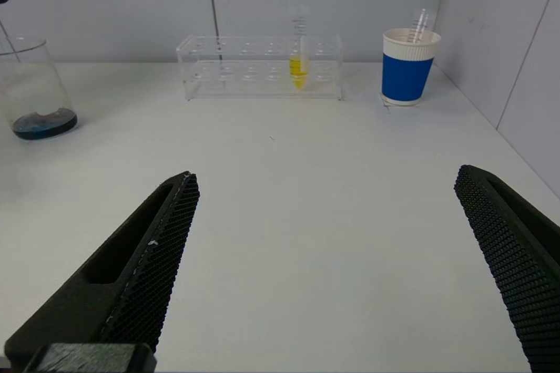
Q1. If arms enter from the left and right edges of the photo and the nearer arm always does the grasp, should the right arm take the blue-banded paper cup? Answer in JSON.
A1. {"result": "yes"}

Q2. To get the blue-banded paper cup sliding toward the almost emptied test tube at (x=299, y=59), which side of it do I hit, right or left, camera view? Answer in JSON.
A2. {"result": "right"}

